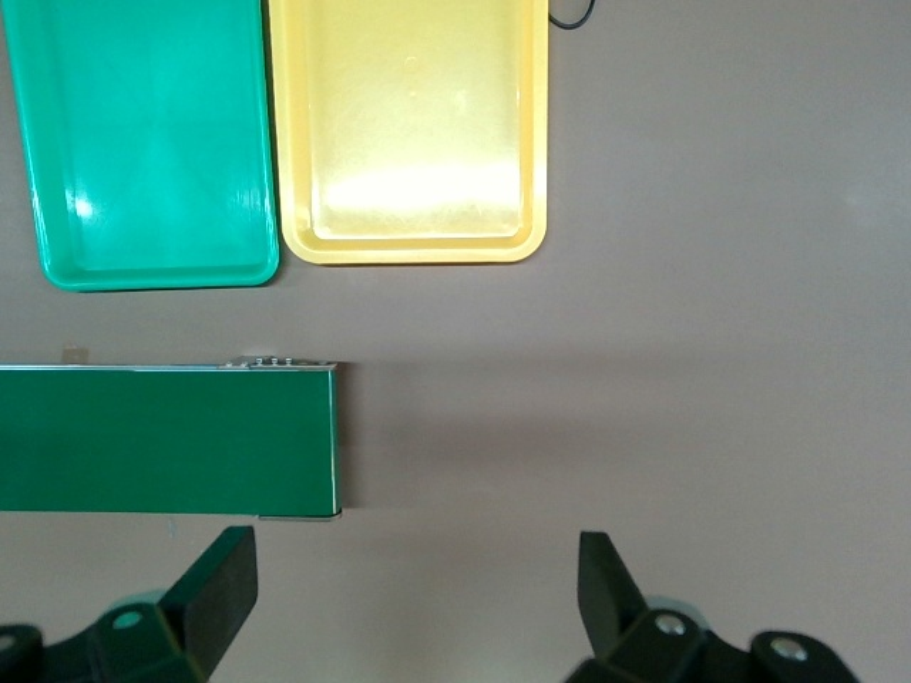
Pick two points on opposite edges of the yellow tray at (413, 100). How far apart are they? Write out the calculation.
True span: about 26.3 cm
Opposite edges: (276, 132), (545, 132)
Apparent span = 545 - 276 = 269 px
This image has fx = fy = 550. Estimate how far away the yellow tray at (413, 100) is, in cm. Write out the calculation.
Depth = focal length * true span / apparent span = 550 * 26.3 / 269 = 53.8 cm
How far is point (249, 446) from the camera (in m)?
0.543
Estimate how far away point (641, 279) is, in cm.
57.4
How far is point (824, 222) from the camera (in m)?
0.558
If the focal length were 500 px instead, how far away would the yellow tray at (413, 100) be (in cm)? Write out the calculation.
Depth = focal length * true span / apparent span = 500 * 26.3 / 269 = 48.9 cm
